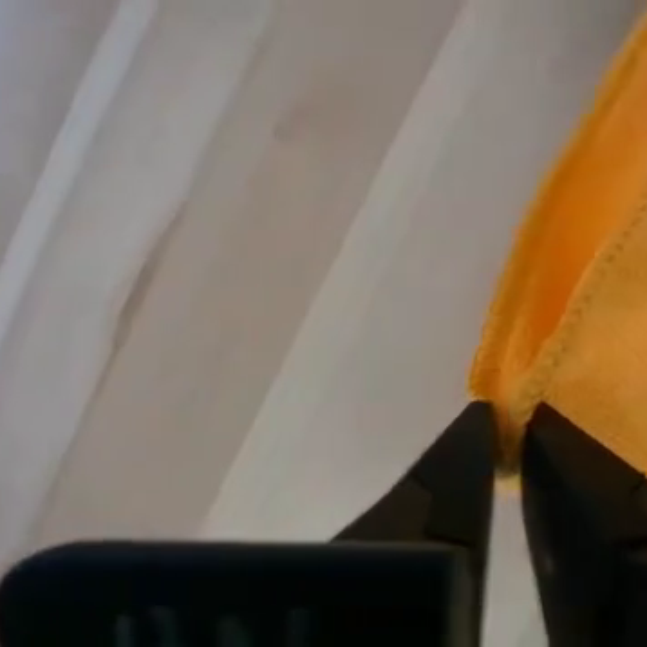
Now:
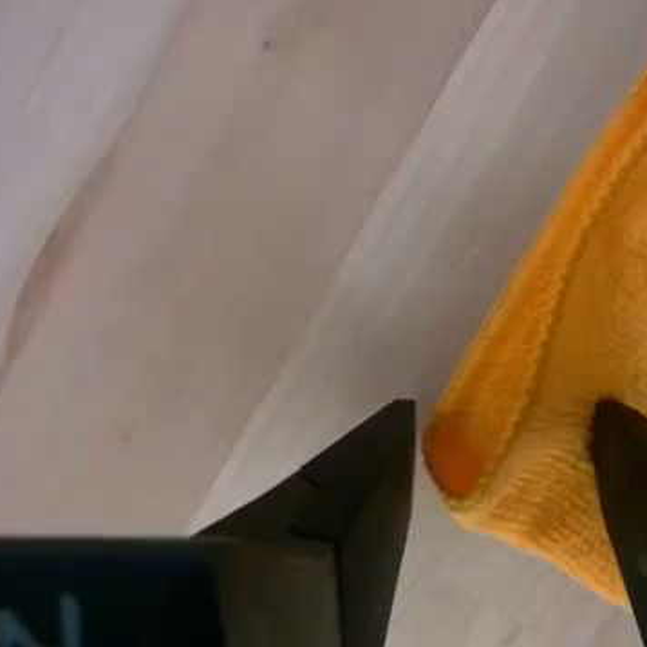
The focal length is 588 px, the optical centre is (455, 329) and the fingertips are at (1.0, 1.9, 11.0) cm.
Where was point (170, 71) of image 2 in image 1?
[215, 159]
